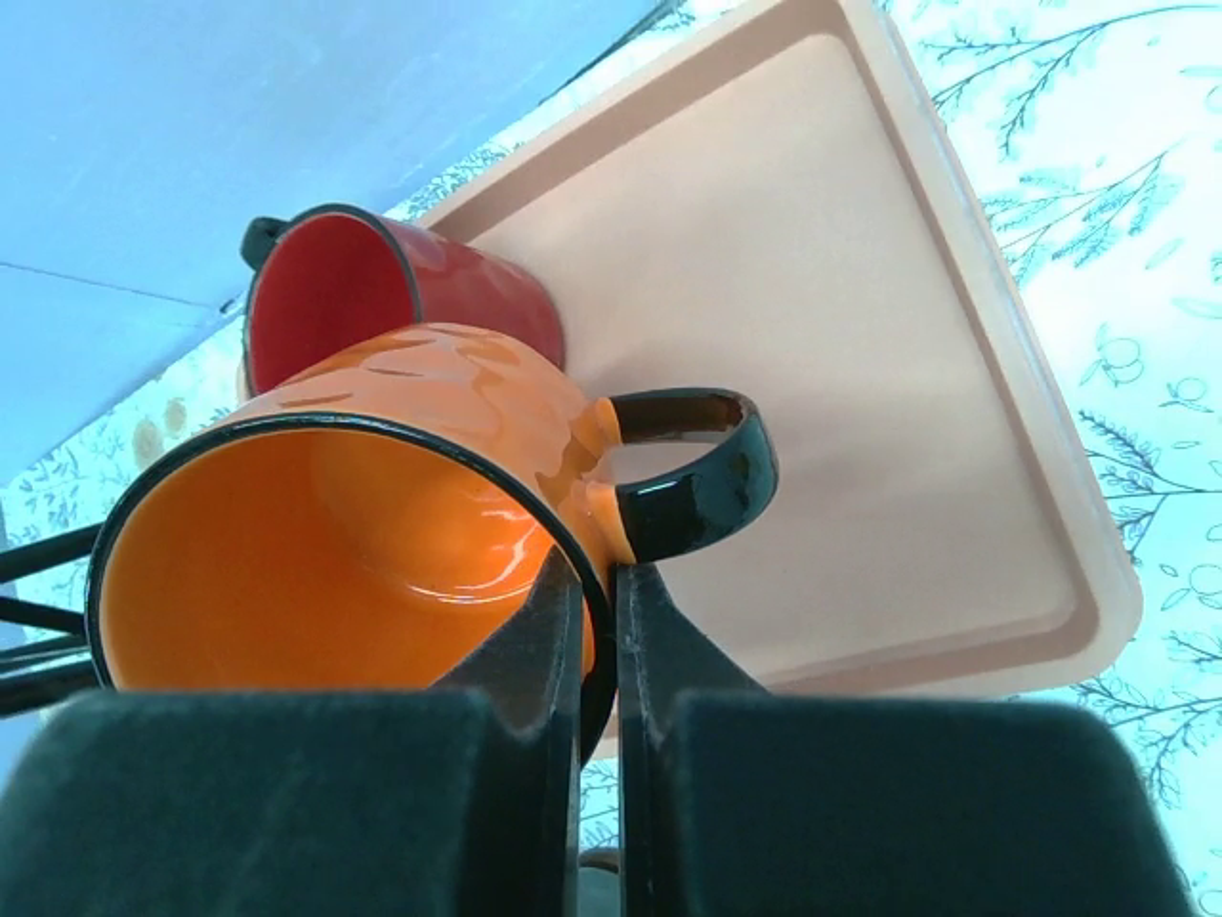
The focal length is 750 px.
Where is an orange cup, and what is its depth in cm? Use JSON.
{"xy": [346, 533], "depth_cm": 17.2}
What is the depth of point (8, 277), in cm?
36.8
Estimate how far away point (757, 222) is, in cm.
26.0
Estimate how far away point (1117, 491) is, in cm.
22.3
